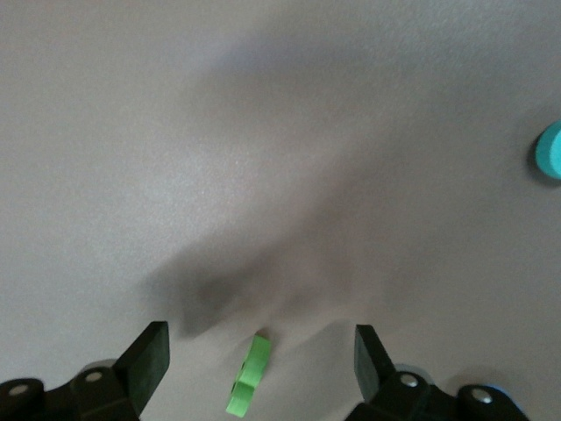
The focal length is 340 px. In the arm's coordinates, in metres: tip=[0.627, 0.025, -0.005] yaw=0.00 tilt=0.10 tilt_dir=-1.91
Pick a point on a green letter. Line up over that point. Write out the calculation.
Green letter: at (250, 375)
Where the gripper would land: (261, 342)
Error right in the picture: about -0.004 m
Error up in the picture: about -0.003 m
Picture right, in the arm's axes = (cos(yaw), sin(yaw)) = (cos(0.00), sin(0.00)) = (1.000, 0.000)
Picture up, in the arm's axes = (-sin(yaw), cos(yaw)) = (0.000, 1.000)
Move = error right * picture right + error up * picture up = -0.004 * (1.000, 0.000) + (-0.003) * (0.000, 1.000) = (-0.004, -0.003) m
Goal = tip + move = (0.627, 0.025) + (-0.004, -0.003) = (0.623, 0.022) m
Length of the move = sqrt((-0.004)^2 + (-0.003)^2) = 0.005 m
Already lined up (within 0.02 m)? 0.005 < 0.02, so yes
